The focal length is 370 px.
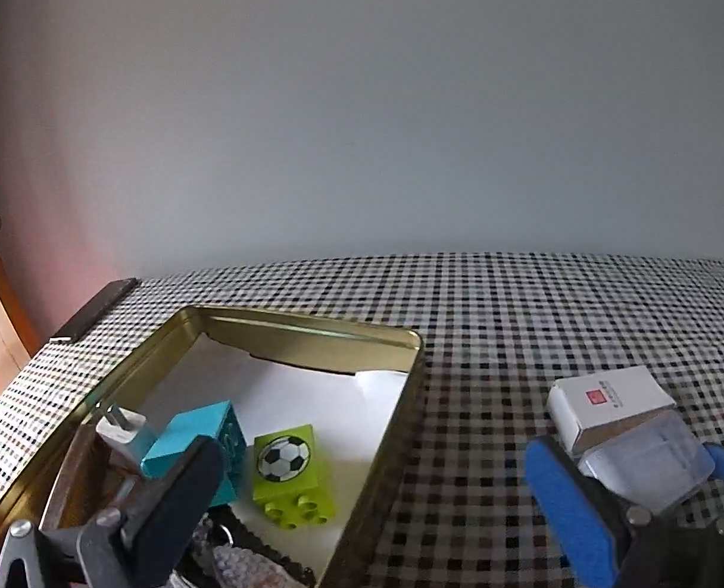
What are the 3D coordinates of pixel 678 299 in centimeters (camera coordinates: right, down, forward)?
(33.8, -0.6, 28.2)

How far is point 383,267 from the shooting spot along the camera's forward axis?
1.327ft

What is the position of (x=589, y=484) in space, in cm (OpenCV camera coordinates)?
(5.6, 4.6, 6.8)

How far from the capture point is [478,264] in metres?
0.387

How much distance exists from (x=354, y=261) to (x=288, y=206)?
0.365ft

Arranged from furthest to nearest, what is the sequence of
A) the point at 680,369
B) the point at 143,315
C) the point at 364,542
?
the point at 143,315 > the point at 680,369 > the point at 364,542

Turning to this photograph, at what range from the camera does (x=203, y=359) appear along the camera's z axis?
0.260 meters

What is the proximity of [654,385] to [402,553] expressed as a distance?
179 mm

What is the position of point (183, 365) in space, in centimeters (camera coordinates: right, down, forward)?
(-13.9, 5.2, 25.4)

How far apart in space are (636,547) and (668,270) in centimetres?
44.7

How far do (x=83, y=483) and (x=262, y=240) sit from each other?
37.3 cm

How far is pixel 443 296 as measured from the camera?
1.097 ft

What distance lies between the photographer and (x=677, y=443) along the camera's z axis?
0.432ft

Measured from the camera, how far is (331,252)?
0.463 meters

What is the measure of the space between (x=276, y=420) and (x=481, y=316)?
0.187 metres

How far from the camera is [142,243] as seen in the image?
1.647 ft

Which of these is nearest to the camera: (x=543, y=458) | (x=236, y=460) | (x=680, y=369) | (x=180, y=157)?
(x=543, y=458)

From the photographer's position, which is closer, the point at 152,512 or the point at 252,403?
the point at 152,512

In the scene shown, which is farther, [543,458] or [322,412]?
[322,412]

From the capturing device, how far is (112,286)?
0.475 metres

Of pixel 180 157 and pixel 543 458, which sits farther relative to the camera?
pixel 180 157

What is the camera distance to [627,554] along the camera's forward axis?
0.043m

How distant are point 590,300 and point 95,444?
16.27 inches
